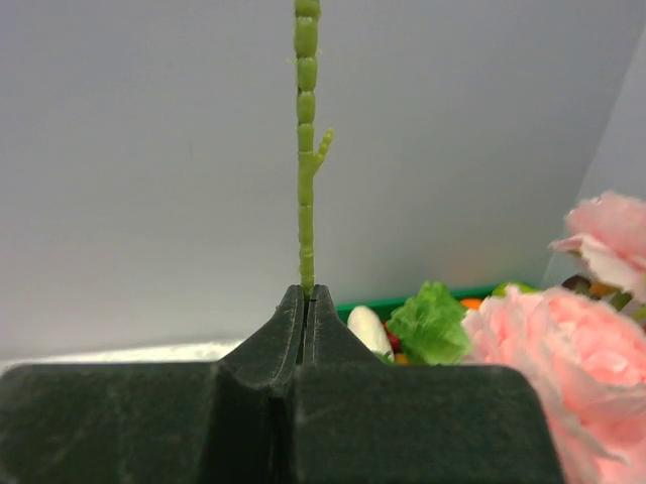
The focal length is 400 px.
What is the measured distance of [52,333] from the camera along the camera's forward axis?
59.9 cm

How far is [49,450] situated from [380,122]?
0.483 metres

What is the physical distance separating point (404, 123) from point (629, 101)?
28.1 centimetres

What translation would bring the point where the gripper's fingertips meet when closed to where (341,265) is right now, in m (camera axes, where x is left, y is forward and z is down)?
(-0.030, 0.450, 0.013)

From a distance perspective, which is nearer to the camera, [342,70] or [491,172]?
[342,70]

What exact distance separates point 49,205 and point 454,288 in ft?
1.957

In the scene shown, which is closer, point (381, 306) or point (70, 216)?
point (70, 216)

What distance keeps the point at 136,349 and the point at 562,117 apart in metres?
0.707

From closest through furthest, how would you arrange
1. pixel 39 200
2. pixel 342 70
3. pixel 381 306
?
pixel 342 70
pixel 39 200
pixel 381 306

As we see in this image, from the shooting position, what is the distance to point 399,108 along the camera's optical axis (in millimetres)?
469

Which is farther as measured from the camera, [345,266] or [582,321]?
[345,266]

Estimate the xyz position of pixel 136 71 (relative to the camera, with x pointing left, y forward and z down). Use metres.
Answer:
(0.196, 0.407, -0.180)

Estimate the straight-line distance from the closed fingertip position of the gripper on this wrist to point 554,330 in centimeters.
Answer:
8.6

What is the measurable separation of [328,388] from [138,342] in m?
0.690

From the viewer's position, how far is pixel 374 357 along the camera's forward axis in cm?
8.3

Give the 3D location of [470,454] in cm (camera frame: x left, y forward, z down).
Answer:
(-1.1, 2.9, 1.6)

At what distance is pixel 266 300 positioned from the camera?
2.035 ft

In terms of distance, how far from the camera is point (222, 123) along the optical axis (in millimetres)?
451

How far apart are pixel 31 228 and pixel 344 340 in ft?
1.808

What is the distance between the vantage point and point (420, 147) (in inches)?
19.79

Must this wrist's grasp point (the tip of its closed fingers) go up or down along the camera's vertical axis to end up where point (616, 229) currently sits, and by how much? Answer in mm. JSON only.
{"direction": "up", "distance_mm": 26}

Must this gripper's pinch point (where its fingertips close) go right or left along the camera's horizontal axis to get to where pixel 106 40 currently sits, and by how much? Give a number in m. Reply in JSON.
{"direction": "left", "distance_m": 0.211}

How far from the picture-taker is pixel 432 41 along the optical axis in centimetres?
43.1

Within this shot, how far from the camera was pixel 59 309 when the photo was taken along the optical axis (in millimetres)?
574

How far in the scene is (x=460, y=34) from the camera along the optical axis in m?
0.431

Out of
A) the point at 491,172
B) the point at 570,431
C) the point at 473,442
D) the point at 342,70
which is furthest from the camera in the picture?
the point at 491,172

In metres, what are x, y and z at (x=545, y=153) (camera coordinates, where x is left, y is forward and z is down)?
(-0.298, 0.532, -0.123)
